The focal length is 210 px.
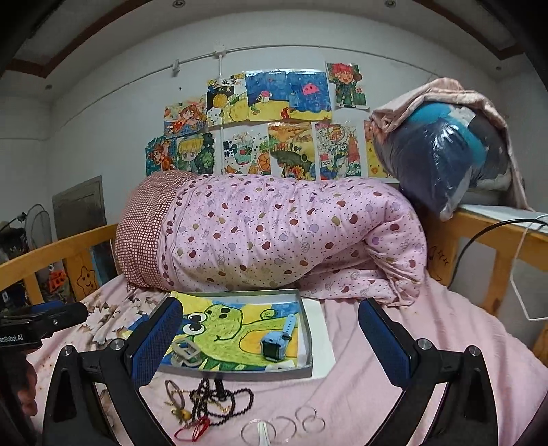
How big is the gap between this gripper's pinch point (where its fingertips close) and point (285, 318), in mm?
343

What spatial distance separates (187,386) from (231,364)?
0.090 m

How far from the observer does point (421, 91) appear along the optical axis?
1.189ft

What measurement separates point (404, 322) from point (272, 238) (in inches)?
13.15

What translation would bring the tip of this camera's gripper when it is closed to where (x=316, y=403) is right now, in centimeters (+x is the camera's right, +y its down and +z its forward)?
(6.3, 19.2, 9.3)

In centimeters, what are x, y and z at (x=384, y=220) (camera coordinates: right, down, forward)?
(25.0, -4.0, 41.3)

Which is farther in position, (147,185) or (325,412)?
(147,185)

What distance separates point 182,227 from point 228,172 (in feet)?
2.347

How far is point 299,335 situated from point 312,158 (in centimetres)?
101.0

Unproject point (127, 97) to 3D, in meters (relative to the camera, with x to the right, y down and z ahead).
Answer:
(-1.069, -1.062, 1.035)

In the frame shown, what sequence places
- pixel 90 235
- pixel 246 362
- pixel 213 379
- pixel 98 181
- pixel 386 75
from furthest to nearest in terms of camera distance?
1. pixel 98 181
2. pixel 386 75
3. pixel 90 235
4. pixel 246 362
5. pixel 213 379

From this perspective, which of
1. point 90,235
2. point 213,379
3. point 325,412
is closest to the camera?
point 325,412

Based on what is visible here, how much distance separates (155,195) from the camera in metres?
0.620

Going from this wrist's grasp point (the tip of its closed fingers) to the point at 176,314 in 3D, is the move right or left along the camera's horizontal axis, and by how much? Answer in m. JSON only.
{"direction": "left", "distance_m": 0.050}

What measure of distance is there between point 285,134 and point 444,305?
3.661 feet

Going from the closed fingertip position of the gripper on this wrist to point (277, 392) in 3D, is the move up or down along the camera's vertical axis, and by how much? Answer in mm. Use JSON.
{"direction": "down", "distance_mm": 192}

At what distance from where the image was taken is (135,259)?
0.537m

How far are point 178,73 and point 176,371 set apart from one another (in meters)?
1.605

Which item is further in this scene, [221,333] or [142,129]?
[142,129]

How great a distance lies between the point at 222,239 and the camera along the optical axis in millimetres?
486

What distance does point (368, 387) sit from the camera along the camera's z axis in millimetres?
224

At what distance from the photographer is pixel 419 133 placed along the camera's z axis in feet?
1.236

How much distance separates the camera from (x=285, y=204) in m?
0.519

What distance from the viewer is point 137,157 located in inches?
45.10

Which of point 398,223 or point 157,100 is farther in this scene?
point 157,100

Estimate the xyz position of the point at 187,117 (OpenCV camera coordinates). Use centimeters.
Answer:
(-51.9, -75.9, 108.2)

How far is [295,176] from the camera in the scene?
1164 millimetres
